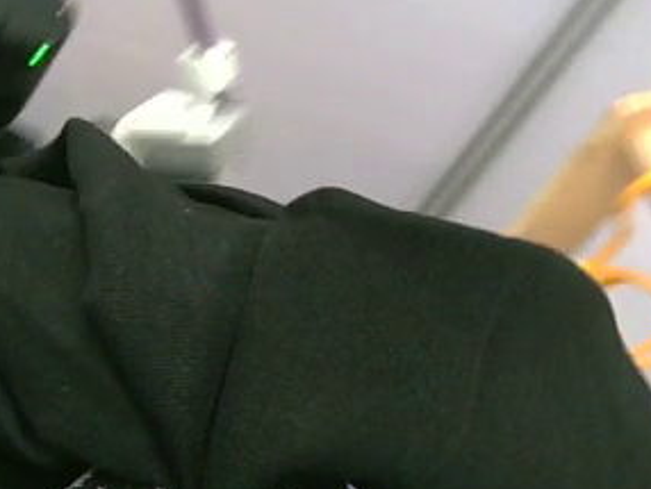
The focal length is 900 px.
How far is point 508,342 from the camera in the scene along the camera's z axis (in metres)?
0.129

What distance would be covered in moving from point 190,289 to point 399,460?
0.034 metres

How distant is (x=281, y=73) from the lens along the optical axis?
0.968 metres

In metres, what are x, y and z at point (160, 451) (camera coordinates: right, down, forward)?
(-0.019, 0.024, 0.102)

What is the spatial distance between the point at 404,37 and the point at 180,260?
894 millimetres

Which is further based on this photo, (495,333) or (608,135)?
(608,135)

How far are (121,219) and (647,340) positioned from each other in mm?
827

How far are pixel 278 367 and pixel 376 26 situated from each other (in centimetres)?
88.4

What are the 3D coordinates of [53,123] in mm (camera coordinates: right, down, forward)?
(-291, -128, 933)

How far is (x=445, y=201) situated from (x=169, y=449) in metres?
1.053

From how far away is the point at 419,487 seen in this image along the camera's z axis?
11.2cm

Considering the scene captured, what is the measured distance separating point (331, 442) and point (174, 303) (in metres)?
0.027

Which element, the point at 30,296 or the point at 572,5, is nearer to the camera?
the point at 30,296

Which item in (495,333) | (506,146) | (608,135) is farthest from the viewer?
(506,146)

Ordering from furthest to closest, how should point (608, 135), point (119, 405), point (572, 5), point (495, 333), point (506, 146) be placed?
point (506, 146)
point (572, 5)
point (608, 135)
point (495, 333)
point (119, 405)

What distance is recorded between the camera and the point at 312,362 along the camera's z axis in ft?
0.371

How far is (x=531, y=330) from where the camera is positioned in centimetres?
13.2

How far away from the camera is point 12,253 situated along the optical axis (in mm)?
121

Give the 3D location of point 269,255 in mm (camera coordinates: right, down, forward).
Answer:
(-8, 2, 121)

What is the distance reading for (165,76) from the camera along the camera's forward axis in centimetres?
92.9

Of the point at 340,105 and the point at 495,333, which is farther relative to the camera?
the point at 340,105

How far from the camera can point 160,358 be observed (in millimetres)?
109

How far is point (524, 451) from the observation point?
12.3 cm
